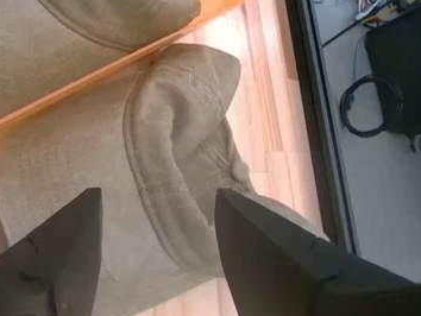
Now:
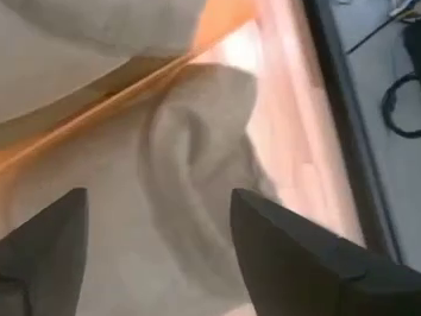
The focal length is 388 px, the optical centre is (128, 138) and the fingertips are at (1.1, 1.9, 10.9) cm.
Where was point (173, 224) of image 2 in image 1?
[154, 199]
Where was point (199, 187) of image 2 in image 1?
[180, 164]
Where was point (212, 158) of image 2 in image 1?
[193, 137]
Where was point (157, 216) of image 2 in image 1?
[139, 190]
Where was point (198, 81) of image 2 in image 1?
[184, 59]
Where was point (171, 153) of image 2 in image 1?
[156, 131]
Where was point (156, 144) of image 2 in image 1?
[141, 120]
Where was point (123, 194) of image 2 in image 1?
[107, 167]
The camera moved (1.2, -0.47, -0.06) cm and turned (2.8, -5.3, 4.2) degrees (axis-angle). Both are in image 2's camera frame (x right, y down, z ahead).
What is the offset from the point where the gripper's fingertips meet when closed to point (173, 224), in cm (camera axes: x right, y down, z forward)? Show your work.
Match in image 1: (154, 199)
Lens distortion: small
Without the rotation = (154, 199) rotated by (-2.8, 5.3, -4.2) degrees = (196, 216)
Disparity in x = 196 − 173 = 23 px
Pixels from centre = 196 − 128 = 68 px
Depth = (focal length × move right − pixels from centre × move ahead) ÷ disparity = (388 × 1.2 − 68 × (-0.06)) ÷ 23 = (465.6 − (-4.08)) ÷ 23 = 469.68 ÷ 23 = 20.4 cm
Right of the camera = (x − centre x) × depth ÷ focal length = (173 − 128) × 20.4 ÷ 388 = 2.4 cm
Down from the camera = (y − centre y) × depth ÷ focal length = (224 − 138) × 20.4 ÷ 388 = 4.5 cm
Offset = (right, down, depth) − fingertips = (2.4, 4.5, 20.4) − (1.1, 1.9, 10.9) = (1.3, 2.6, 9.5) cm
Between the fingers? no
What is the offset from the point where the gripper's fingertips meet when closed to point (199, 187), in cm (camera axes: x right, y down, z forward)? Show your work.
Match in image 1: (180, 164)
Lens distortion: small
Without the rotation = (180, 164) rotated by (-2.8, 5.3, -4.2) degrees = (220, 178)
Disparity in x = 220 − 199 = 21 px
Pixels from centre = 220 − 128 = 92 px
Depth = (focal length × move right − pixels from centre × move ahead) ÷ disparity = (388 × 1.2 − 92 × (-0.06)) ÷ 21 = (465.6 − (-5.52)) ÷ 21 = 471.12 ÷ 21 = 22.4 cm
Right of the camera = (x − centre x) × depth ÷ focal length = (199 − 128) × 22.4 ÷ 388 = 4.1 cm
Down from the camera = (y − centre y) × depth ÷ focal length = (187 − 138) × 22.4 ÷ 388 = 2.8 cm
Offset = (right, down, depth) − fingertips = (4.1, 2.8, 22.4) − (1.1, 1.9, 10.9) = (3.0, 0.9, 11.5) cm
Between the fingers? no
